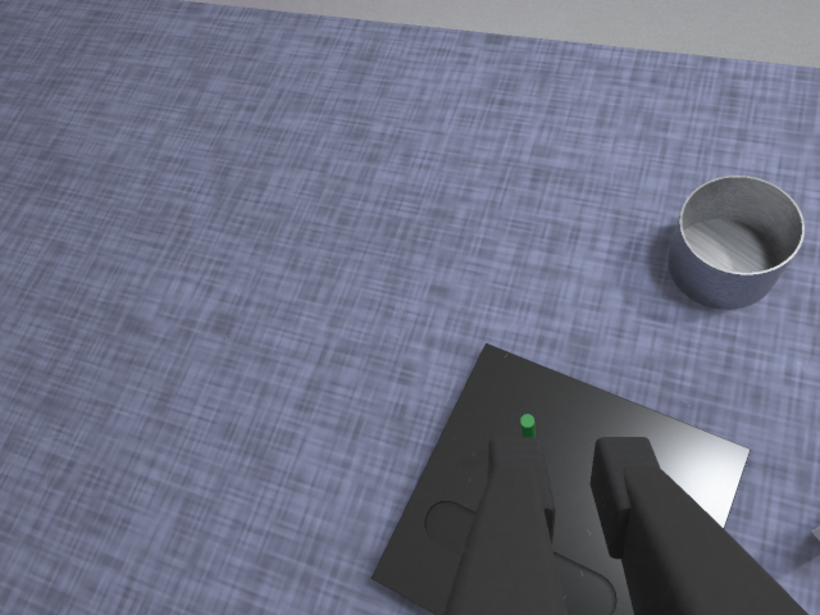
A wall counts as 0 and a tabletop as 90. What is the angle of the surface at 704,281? About 1 deg.
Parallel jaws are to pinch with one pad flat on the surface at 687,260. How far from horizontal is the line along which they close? About 0 deg.
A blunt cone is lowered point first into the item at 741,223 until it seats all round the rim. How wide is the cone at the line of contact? About 0.059 m.
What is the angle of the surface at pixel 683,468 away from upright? About 90 deg.
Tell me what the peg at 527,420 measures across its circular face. About 0.007 m.
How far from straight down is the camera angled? About 27 deg.
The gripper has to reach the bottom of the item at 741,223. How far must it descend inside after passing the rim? About 0.043 m.
